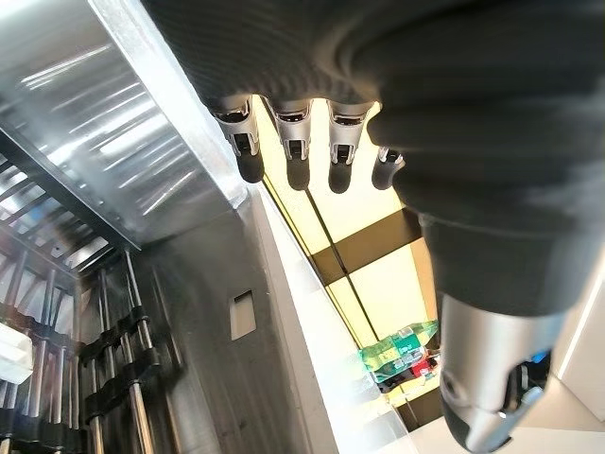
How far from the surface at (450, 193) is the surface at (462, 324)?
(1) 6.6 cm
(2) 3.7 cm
2

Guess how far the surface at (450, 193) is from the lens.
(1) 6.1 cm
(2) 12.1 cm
1

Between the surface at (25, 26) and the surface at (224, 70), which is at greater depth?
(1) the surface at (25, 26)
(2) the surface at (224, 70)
1

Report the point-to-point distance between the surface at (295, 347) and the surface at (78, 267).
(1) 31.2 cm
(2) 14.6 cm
1

